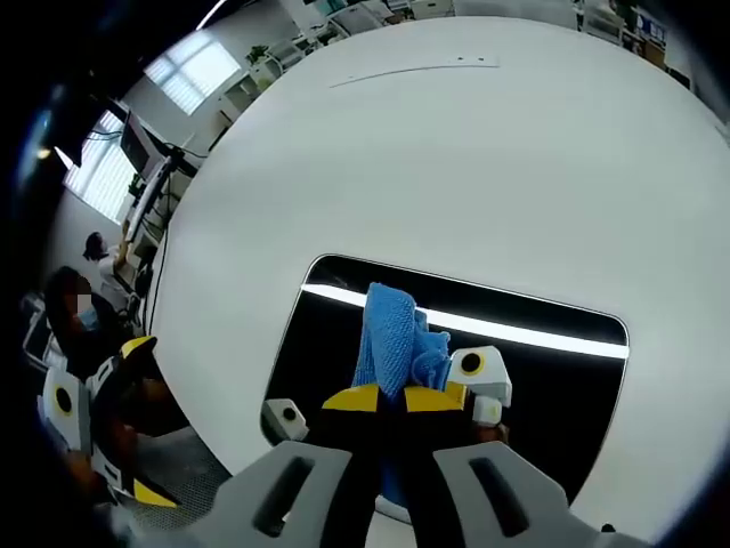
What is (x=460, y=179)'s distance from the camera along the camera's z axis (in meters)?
0.17

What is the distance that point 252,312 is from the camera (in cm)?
19.5

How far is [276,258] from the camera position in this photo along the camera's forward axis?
0.672 ft

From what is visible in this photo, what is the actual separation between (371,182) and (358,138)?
0.07 meters

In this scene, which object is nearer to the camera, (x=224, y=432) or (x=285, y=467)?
(x=285, y=467)

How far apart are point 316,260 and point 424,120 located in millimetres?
178

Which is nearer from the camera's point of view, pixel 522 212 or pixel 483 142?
pixel 522 212

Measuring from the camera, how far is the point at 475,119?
18.4 centimetres

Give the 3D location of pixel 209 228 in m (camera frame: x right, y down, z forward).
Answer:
(-0.249, -0.075, 0.289)

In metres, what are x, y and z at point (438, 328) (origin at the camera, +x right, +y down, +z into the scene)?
(0.036, 0.028, 0.134)

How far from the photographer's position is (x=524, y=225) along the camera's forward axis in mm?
137

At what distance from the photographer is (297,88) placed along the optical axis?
410 mm

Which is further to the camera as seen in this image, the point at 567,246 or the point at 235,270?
the point at 235,270

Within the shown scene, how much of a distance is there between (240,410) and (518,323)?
0.747ft

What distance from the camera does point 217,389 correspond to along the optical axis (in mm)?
184

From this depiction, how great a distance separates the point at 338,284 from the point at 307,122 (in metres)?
0.27

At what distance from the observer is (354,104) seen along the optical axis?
0.26 meters

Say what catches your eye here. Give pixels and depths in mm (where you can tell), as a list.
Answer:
- dark rectangular mirror [570,378]
- blue cleaning cloth [394,337]: 103 mm
- round white table [456,148]: 177 mm
